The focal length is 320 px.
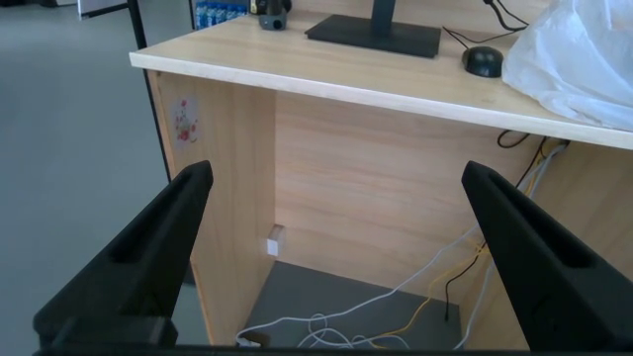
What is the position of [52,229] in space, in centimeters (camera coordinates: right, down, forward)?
(-124.0, 21.0, 154.3)

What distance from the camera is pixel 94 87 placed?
7.930 ft

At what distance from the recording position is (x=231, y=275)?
0.88 meters

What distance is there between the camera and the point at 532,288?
0.09m

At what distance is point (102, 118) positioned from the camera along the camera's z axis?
2.16 meters

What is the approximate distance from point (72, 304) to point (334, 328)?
3.575 feet

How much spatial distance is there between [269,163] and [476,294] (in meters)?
0.76

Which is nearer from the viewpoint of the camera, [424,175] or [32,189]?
[424,175]

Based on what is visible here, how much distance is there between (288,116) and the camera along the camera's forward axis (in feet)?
2.84

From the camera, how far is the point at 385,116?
0.80 m

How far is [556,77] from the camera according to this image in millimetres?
355

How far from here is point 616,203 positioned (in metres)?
0.56

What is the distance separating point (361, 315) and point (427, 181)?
1.687 feet

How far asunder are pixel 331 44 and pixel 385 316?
0.90 meters

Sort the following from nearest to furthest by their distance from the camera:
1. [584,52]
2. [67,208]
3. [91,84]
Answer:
[584,52] < [67,208] < [91,84]

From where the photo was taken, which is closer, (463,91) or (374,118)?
(463,91)

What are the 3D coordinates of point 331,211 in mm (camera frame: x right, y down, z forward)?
(61, 81, 1027)

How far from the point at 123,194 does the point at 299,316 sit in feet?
3.95

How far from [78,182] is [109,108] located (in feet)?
2.32

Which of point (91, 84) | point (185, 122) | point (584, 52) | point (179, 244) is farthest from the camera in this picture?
point (91, 84)

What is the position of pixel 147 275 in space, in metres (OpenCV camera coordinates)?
(-0.039, 0.022, 0.078)

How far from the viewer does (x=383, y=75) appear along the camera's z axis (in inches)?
16.33

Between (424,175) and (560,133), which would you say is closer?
(560,133)
